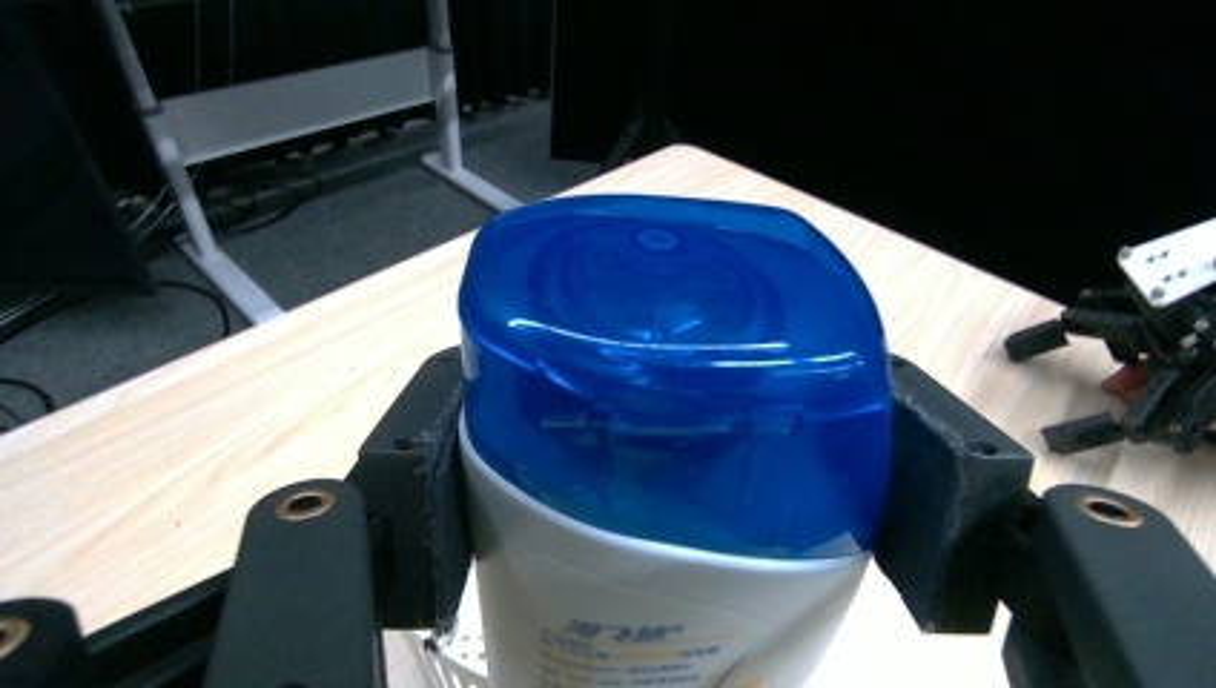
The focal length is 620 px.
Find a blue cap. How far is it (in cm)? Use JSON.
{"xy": [678, 382], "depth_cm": 6.5}
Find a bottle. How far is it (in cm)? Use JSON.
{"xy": [678, 419], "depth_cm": 6.6}
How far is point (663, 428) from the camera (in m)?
0.07
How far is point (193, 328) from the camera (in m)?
1.43
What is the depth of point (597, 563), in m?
0.07
